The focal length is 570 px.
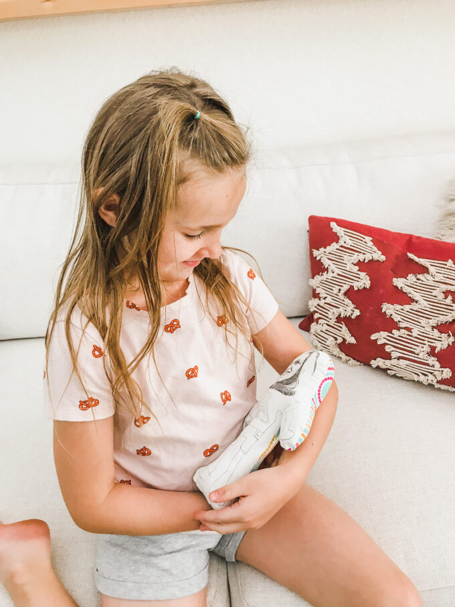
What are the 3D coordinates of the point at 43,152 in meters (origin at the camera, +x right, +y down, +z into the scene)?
(-0.49, -0.40, 1.52)

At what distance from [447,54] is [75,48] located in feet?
3.21

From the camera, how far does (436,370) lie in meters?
1.14

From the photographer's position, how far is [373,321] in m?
1.20

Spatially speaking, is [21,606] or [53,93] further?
[53,93]

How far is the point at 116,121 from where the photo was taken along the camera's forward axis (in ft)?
2.30

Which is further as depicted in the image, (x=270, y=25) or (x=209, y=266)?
(x=270, y=25)

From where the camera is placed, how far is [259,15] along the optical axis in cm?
142

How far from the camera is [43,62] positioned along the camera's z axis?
56.4 inches

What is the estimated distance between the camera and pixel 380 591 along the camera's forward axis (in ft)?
2.56

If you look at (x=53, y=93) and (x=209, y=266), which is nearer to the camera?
(x=209, y=266)

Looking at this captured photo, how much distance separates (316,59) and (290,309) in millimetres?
665

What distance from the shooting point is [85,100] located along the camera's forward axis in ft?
4.83

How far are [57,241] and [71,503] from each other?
0.68 meters

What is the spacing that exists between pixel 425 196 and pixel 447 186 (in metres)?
0.05

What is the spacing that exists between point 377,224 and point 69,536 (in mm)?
932

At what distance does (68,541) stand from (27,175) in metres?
0.84

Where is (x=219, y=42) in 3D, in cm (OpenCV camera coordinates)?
(-2, -67, 144)

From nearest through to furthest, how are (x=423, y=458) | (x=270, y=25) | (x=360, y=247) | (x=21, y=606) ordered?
(x=21, y=606) → (x=423, y=458) → (x=360, y=247) → (x=270, y=25)

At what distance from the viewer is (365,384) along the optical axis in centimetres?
122

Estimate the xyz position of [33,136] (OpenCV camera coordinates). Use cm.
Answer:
(-52, -44, 150)

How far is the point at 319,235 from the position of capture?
127 cm

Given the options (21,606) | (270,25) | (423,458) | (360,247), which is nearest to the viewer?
(21,606)
